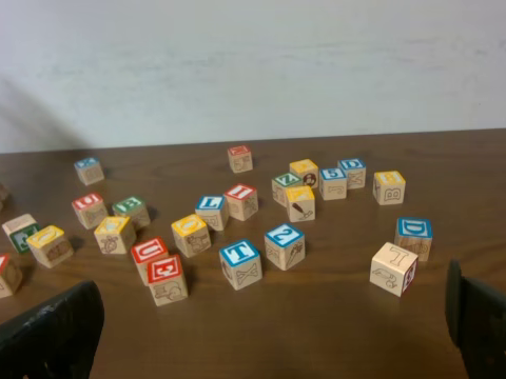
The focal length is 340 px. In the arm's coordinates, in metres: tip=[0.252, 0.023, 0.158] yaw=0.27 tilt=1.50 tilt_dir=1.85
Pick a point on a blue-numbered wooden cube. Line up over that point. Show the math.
Blue-numbered wooden cube: at (414, 227)
Spot straight below the gripper: below the picture
Error right in the picture ≈ 0.126 m
Error up in the picture ≈ 0.209 m
Picture right, in the arm's axes = (cos(yaw), sin(yaw)) = (cos(0.27), sin(0.27)) = (0.964, 0.267)
Picture up, in the arm's axes = (-sin(yaw), cos(yaw)) = (-0.267, 0.964)
Move = error right · picture right + error up · picture up = 0.126 · (0.964, 0.267) + 0.209 · (-0.267, 0.964) = (0.066, 0.235) m
New position = tip + move = (0.252, 0.023) + (0.066, 0.235) = (0.318, 0.258) m
Distance to move = √(0.066² + 0.235²) = 0.244 m
Lined up to begin with (within 0.02 m)? 0.244 ≥ 0.02, so no
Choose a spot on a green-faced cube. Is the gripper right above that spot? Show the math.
Green-faced cube: at (131, 206)
Spot straight below the gripper: below the picture
Error right in the picture ≈ -0.182 m
Error up in the picture ≈ 0.279 m
Picture right, in the arm's axes = (cos(yaw), sin(yaw)) = (cos(0.27), sin(0.27)) = (0.964, 0.267)
Picture up, in the arm's axes = (-sin(yaw), cos(yaw)) = (-0.267, 0.964)
Move = error right · picture right + error up · picture up = -0.182 · (0.964, 0.267) + 0.279 · (-0.267, 0.964) = (-0.250, 0.220) m
New position = tip + move = (0.252, 0.023) + (-0.250, 0.220) = (0.002, 0.243) m
Distance to move = √((-0.250)² + 0.220²) = 0.333 m
Lined up (within 0.02 m)? 0.333 ≥ 0.02, so no
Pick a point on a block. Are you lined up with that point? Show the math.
Block: at (238, 256)
Spot straight below the gripper: below the picture
Error right in the picture ≈ -0.044 m
Error up in the picture ≈ 0.181 m
Picture right, in the arm's axes = (cos(yaw), sin(yaw)) = (cos(0.27), sin(0.27)) = (0.964, 0.267)
Picture up, in the arm's axes = (-sin(yaw), cos(yaw)) = (-0.267, 0.964)
Move = error right · picture right + error up · picture up = -0.044 · (0.964, 0.267) + 0.181 · (-0.267, 0.964) = (-0.091, 0.163) m
New position = tip + move = (0.252, 0.023) + (-0.091, 0.163) = (0.161, 0.186) m
Distance to move = √((-0.091)² + 0.163²) = 0.187 m
Lined up (within 0.02 m)? 0.187 ≥ 0.02, so no
